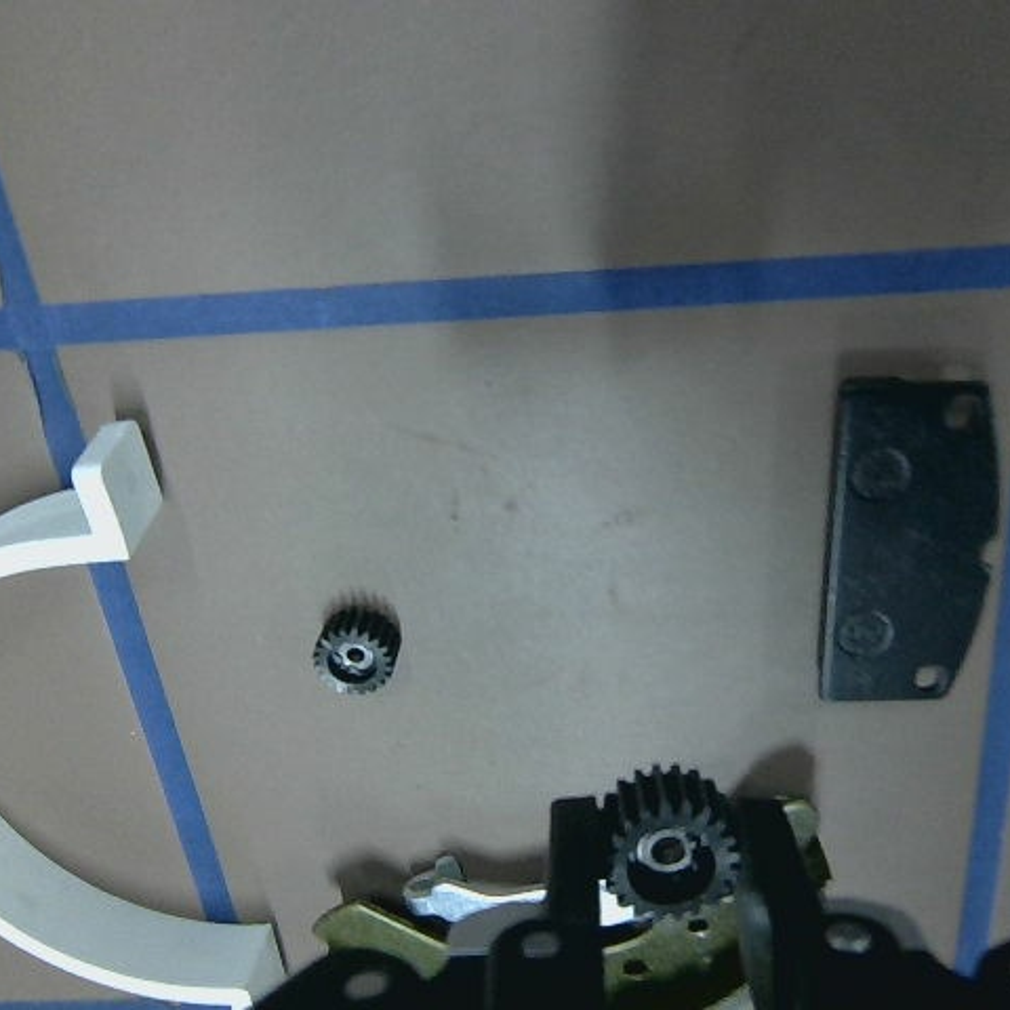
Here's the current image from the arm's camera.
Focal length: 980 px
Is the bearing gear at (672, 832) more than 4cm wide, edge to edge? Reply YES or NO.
NO
